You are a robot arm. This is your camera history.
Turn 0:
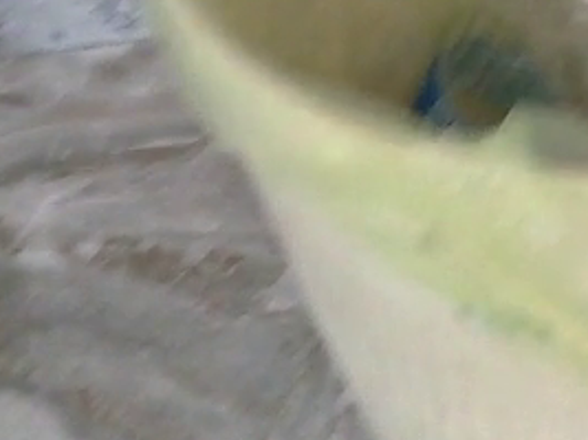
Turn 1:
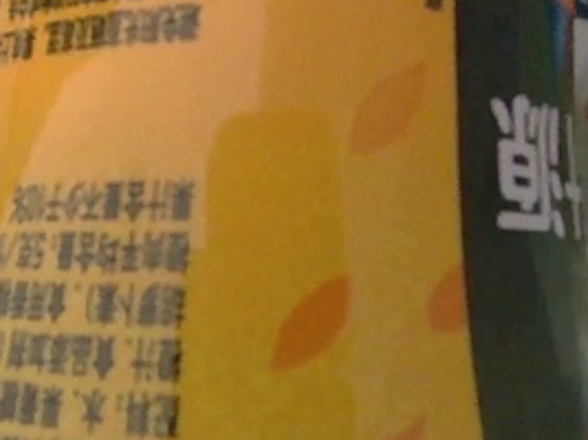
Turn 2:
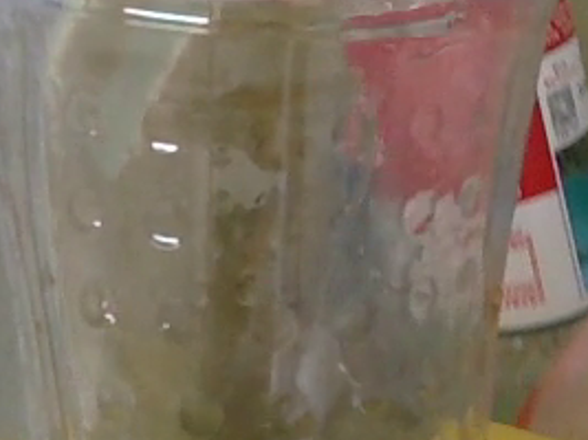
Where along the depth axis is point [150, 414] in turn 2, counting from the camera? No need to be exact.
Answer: 0.06 meters
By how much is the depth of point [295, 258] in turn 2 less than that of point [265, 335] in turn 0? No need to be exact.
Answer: 0.43 meters
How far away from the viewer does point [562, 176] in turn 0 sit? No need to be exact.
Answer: 0.16 meters
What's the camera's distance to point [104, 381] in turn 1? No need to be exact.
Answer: 0.06 meters
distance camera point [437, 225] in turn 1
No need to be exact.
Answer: 0.06 meters
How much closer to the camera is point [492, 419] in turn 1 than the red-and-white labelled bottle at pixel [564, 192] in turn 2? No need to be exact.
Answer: 0.17 meters
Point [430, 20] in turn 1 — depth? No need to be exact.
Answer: 0.06 meters
